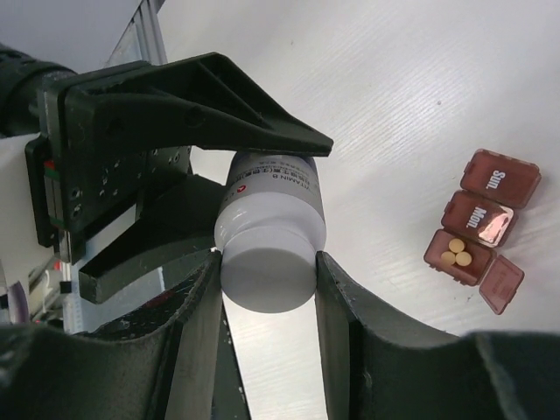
how much further is the white counter located at x=394, y=105 than the containers located at x=476, y=224 from the cam
About 68 millimetres.
how much further is the spot at x=370, y=194 than the spot at x=28, y=250 from the cam
About 165 millimetres.
how much further is the spot at x=146, y=172 than the spot at x=13, y=145 from the cam
About 55 millimetres.
how much further is the spot at x=244, y=124 than the spot at x=333, y=402 from the cam
About 58 millimetres.
Estimate the distance from the camera to the spot at x=33, y=222.
About 133 millimetres.
